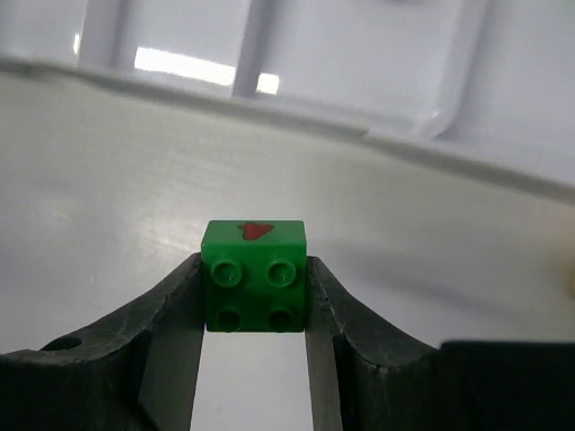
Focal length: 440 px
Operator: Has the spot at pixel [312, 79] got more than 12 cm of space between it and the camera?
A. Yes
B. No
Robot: A
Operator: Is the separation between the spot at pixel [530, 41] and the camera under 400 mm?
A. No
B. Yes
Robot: B
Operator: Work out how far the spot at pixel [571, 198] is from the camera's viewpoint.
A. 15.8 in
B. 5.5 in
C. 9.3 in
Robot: C
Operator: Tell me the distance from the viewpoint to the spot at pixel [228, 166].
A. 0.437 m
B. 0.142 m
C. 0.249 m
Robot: C
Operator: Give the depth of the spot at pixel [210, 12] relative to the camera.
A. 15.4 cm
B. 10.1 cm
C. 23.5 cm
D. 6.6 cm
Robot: C
